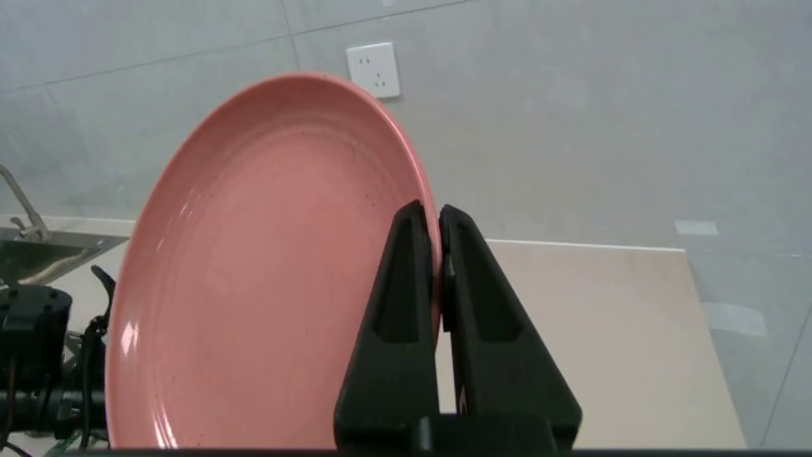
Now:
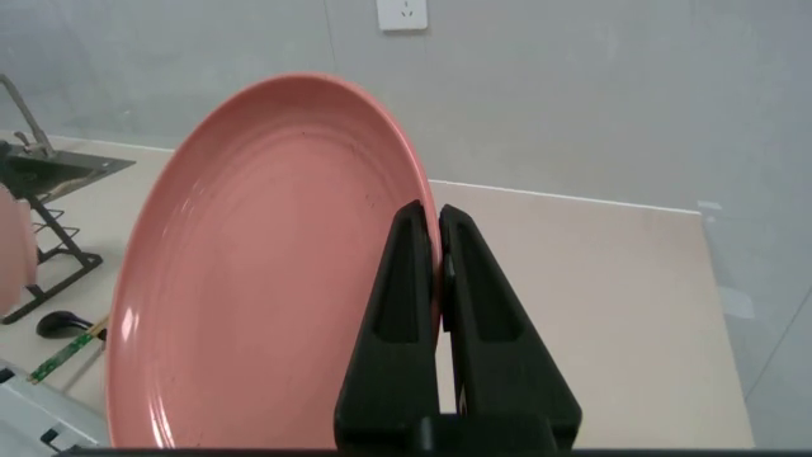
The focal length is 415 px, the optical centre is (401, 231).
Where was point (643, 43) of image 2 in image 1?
[604, 95]
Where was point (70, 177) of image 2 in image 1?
[63, 255]
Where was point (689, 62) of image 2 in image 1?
[650, 110]
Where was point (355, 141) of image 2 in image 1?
moved
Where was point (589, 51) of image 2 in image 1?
[554, 105]
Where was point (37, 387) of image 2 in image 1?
out of view
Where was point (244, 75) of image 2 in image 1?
hidden
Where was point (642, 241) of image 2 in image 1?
[629, 284]
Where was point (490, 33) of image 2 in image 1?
[459, 95]
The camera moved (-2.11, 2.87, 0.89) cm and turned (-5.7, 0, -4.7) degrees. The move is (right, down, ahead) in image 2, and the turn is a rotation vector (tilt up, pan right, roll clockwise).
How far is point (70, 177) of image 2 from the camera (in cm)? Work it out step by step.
Same point in image 1: (63, 255)
Lens distortion: small
With the camera's turn undone = (63, 255) rotated by (5.7, 0, 4.7) degrees = (63, 186)
Disparity in y = 186 − 177 = 9 px, too small to triangulate
Depth by eye ≈ 104.3 cm
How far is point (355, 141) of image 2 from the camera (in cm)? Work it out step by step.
Same point in image 1: it moved, so can't triangulate
Depth by eye ≈ 15.2 cm
